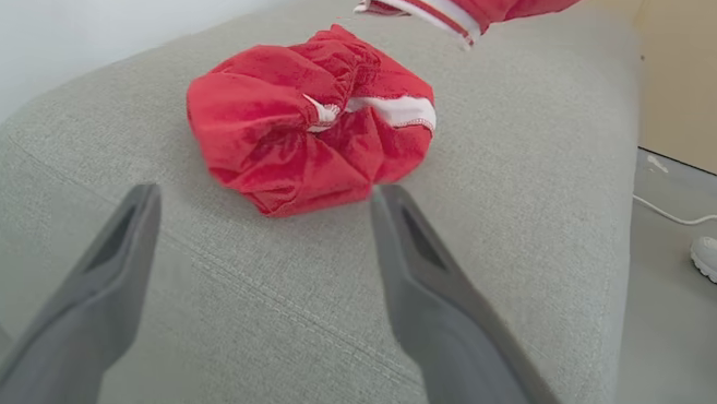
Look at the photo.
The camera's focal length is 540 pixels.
Camera-wise, the surface at 245,278 or the surface at 702,285, which is closer?
A) the surface at 702,285 B) the surface at 245,278

B

distance camera the surface at 275,232
A) 37 cm B) 77 cm

A

Depth reading at the surface at 219,288?
A) 108 cm B) 62 cm C) 36 cm D) 21 cm

C

distance from camera to the surface at 570,353?
A) 37 cm B) 11 cm C) 25 cm D) 17 cm

A

How far does the surface at 471,135 lie from the point of view of this shot?
A) 24 cm B) 52 cm

B

